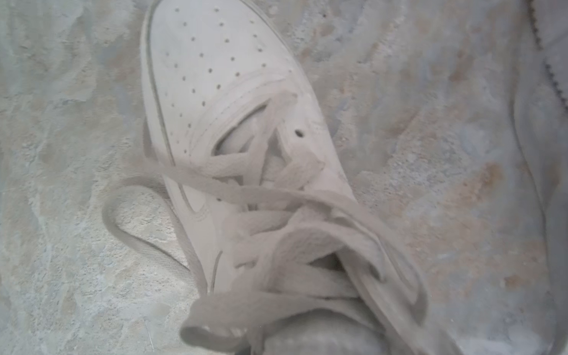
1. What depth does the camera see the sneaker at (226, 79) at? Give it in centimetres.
~11.9 cm
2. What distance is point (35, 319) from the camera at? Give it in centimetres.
~17.6 cm
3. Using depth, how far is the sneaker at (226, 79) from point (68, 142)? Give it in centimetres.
~13.4 cm
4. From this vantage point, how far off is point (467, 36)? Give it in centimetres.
~15.6 cm
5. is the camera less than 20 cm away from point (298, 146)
Yes
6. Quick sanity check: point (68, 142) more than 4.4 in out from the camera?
Yes
